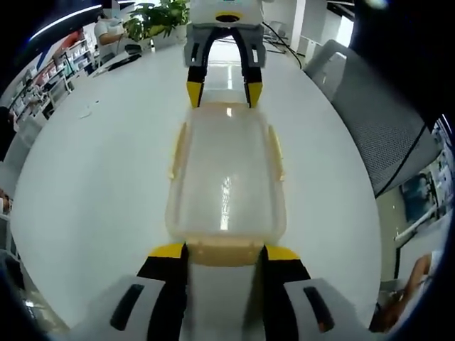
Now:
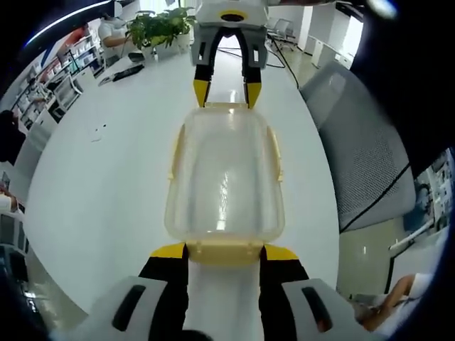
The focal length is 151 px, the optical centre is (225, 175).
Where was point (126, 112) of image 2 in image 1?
[122, 88]
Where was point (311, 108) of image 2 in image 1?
[317, 85]
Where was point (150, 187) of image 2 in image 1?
[144, 149]
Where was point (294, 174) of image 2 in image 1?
[319, 134]
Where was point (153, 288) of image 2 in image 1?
on the gripper
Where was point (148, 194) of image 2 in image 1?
[142, 157]
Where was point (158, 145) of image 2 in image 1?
[157, 108]
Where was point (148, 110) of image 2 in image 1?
[147, 83]
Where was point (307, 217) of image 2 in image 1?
[343, 178]
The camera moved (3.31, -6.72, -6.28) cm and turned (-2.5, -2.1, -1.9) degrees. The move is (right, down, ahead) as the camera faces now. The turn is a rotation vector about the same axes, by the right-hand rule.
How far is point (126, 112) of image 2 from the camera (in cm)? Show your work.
Same point in image 1: (122, 88)
Lens distortion: too large to triangulate
Depth ≈ 34.2 cm
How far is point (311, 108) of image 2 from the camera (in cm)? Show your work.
Same point in image 1: (317, 85)
Lens distortion: too large to triangulate
Depth ≈ 36.1 cm
